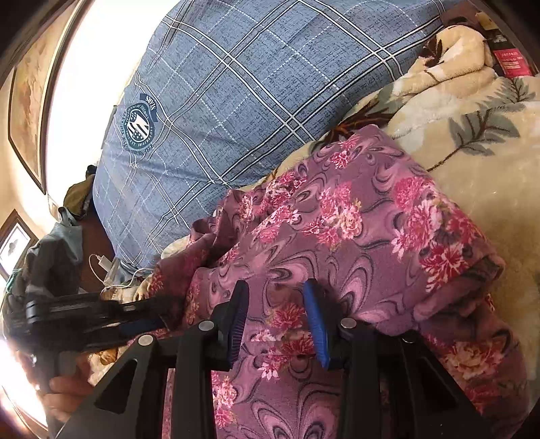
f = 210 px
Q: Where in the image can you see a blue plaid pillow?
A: 236,101
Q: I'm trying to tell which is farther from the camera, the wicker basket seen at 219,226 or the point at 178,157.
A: No wicker basket visible.
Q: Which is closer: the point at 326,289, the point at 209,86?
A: The point at 326,289.
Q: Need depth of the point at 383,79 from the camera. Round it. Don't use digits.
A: Seven inches.
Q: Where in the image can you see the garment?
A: 354,230
